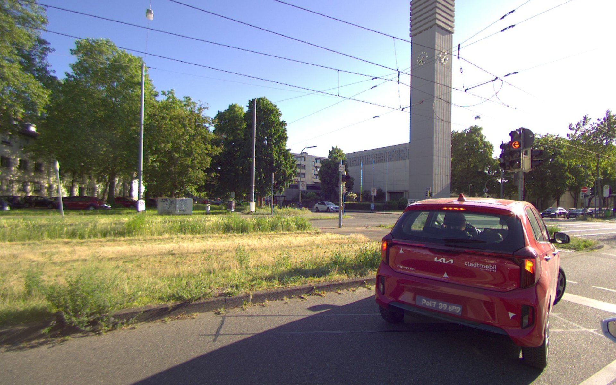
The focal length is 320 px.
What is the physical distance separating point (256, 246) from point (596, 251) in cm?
984

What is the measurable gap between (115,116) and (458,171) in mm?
60161

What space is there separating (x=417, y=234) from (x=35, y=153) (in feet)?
182

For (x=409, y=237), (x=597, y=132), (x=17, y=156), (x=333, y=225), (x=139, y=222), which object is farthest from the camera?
(x=17, y=156)

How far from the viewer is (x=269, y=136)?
50122 mm

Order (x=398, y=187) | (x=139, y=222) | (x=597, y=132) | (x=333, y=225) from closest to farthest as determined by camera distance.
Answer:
(x=139, y=222) < (x=333, y=225) < (x=597, y=132) < (x=398, y=187)

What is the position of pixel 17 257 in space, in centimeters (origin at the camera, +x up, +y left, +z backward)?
(-123, 599, -647)

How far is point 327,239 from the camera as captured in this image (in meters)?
10.5

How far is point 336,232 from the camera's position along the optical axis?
40.2ft

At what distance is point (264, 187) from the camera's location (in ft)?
147

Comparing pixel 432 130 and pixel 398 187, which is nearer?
pixel 432 130

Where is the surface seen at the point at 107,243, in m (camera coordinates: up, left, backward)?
(-1.24, 5.43, -8.45)

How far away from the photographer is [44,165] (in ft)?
172

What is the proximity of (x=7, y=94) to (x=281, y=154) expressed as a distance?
2877 cm

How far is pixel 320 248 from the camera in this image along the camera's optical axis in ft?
27.2

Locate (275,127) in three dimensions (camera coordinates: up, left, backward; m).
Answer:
(9.30, 4.95, -45.26)

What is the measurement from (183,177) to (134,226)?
19481 millimetres

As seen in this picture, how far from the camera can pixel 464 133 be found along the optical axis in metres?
64.6

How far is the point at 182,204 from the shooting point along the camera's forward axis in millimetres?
23044

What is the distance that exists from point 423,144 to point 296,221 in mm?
46287

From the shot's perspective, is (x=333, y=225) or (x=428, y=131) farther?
(x=428, y=131)

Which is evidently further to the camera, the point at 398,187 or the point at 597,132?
the point at 398,187

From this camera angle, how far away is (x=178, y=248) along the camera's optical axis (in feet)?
25.7
